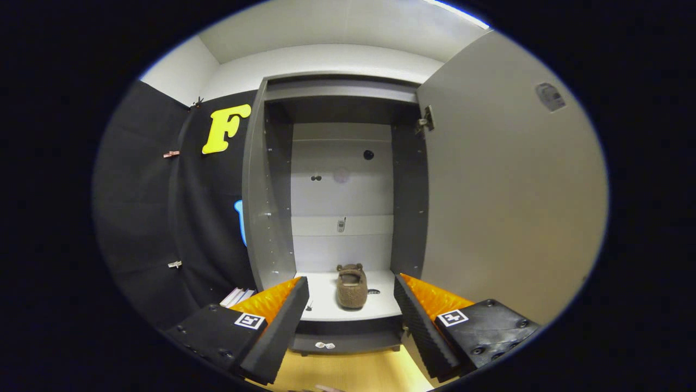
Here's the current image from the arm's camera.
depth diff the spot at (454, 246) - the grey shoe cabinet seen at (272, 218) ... -116 mm
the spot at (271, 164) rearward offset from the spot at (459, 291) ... 144 mm
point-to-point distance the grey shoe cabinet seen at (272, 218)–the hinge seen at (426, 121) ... 412 mm
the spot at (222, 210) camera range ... 650 mm
